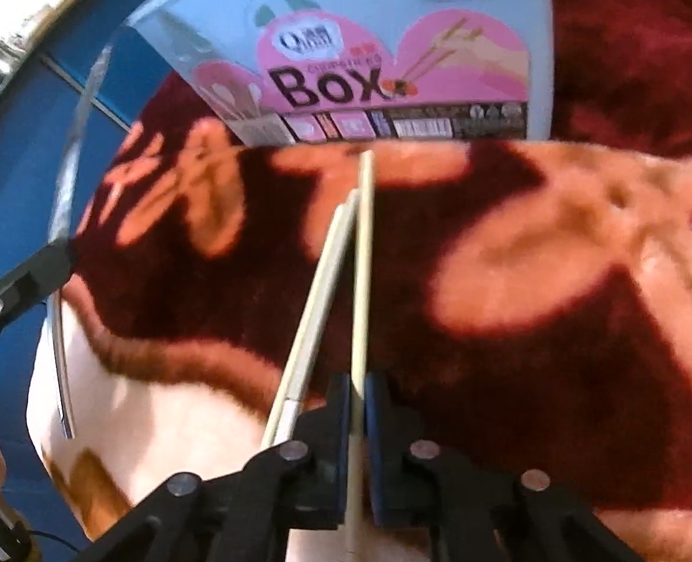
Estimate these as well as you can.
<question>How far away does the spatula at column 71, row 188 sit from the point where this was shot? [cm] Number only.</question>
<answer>11.0</answer>
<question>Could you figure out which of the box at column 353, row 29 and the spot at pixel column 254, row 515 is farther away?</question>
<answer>box at column 353, row 29</answer>
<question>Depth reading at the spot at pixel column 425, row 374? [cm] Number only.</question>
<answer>11.6</answer>
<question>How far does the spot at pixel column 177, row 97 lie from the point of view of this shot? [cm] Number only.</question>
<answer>29.6</answer>
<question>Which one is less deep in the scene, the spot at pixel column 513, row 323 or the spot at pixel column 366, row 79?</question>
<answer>spot at pixel column 513, row 323</answer>
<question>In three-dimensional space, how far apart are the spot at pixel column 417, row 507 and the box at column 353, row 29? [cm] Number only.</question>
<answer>14.8</answer>
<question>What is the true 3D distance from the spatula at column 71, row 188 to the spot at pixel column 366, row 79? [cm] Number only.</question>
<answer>12.8</answer>
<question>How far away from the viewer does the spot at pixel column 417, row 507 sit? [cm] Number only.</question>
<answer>6.5</answer>
